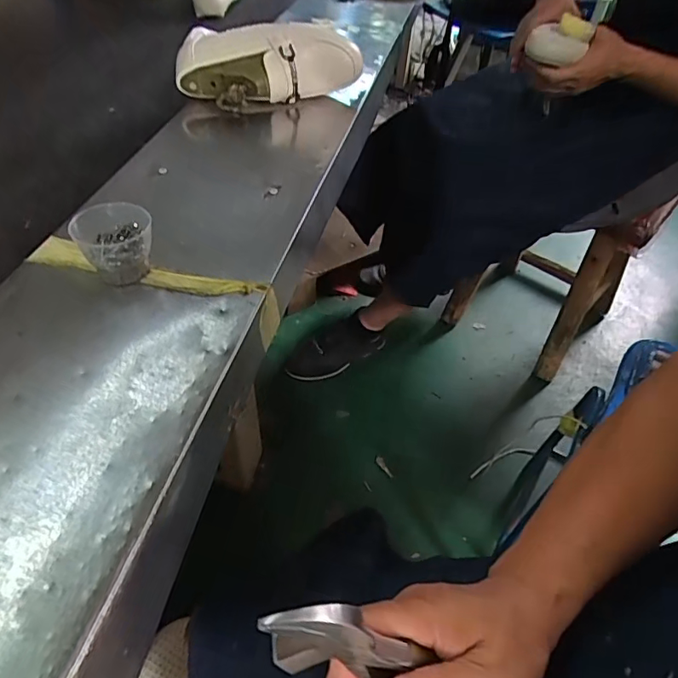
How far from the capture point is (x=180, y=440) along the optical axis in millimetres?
351

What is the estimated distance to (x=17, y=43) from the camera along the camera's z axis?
801mm

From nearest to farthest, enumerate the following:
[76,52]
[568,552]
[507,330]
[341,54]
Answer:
[568,552], [341,54], [76,52], [507,330]

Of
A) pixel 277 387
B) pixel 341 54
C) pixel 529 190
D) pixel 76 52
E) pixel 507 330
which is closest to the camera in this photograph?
pixel 341 54

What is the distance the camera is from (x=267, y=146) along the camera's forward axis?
0.70 metres

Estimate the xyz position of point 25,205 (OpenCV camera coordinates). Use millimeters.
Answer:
(-370, -158, 610)

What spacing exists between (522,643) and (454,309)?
1129 millimetres

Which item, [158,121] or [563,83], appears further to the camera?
[563,83]

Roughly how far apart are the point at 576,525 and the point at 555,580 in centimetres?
3.7

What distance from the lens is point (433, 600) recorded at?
28.4cm

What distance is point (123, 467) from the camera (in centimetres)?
34.1

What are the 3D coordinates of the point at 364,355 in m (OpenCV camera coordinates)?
(0.061, 0.040, 1.255)

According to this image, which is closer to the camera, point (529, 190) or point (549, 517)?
point (549, 517)

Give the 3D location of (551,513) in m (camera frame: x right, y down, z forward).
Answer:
(0.141, 0.116, 0.343)

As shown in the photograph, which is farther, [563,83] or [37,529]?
[563,83]

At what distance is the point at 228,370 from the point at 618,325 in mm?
1353

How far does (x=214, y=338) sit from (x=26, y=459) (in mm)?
152

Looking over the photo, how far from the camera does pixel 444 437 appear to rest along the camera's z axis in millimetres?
1167

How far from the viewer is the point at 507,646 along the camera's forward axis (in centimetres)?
26.8

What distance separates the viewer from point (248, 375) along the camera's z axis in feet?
1.39

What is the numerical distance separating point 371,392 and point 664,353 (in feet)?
2.06

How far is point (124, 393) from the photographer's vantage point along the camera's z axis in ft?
1.24

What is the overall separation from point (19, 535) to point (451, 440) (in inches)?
38.11
